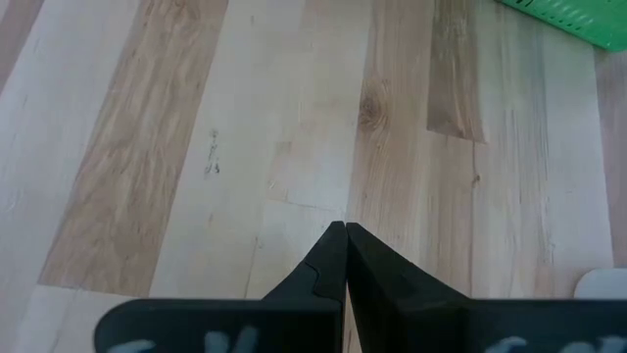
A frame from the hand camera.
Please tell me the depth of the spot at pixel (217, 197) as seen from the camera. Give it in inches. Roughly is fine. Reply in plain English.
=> The camera is separated from the spot at pixel (217, 197) by 6 in.
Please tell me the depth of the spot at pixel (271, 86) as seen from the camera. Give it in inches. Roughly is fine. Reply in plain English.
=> The camera is separated from the spot at pixel (271, 86) by 7 in.
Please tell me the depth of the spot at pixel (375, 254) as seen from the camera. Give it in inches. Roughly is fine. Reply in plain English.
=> The camera is separated from the spot at pixel (375, 254) by 3 in.
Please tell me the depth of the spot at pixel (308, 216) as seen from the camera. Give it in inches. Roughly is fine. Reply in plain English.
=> The camera is separated from the spot at pixel (308, 216) by 6 in.
